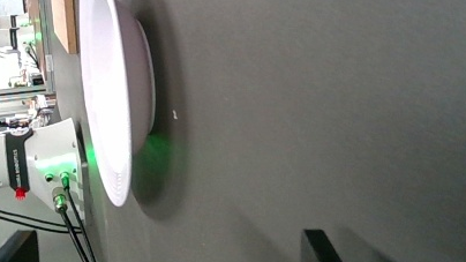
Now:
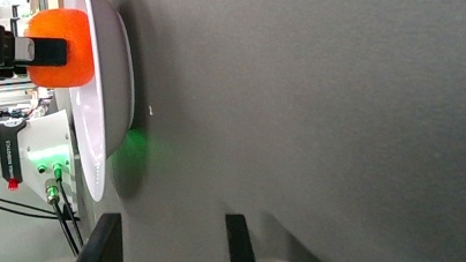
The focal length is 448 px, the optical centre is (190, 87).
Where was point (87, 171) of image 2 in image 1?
[105, 176]
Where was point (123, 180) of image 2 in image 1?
[142, 185]
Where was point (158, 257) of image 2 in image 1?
[182, 261]
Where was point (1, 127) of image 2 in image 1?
[8, 136]
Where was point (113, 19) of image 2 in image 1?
[133, 25]
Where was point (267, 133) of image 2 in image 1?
[311, 131]
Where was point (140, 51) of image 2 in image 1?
[162, 56]
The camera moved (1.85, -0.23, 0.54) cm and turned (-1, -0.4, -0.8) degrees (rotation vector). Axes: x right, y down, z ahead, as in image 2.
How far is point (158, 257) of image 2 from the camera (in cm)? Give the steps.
Match in image 1: (182, 261)
Lens distortion: small
Without the rotation = (182, 261) rotated by (1, 0.4, 0.8) degrees = (183, 252)
Parallax in x = 183 - 158 = 25 px
Pixels from centre = 183 - 190 = -7 px
Depth = (focal length · move right - pixels from centre · move ahead) / parallax = (448 · 1.85 - (-7) · 0.54) / 25 = (828.8 - (-3.78)) / 25 = 832.58 / 25 = 33.3 cm
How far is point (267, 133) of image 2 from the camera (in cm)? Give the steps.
Match in image 1: (311, 131)
Lens distortion: small
Without the rotation = (311, 131) rotated by (1, 0.4, 0.8) degrees = (314, 125)
Parallax in x = 314 - 267 = 47 px
Pixels from centre = 314 - 190 = 124 px
Depth = (focal length · move right - pixels from centre · move ahead) / parallax = (448 · 1.85 - 124 · 0.54) / 47 = (828.8 - 66.96) / 47 = 761.84 / 47 = 16.2 cm
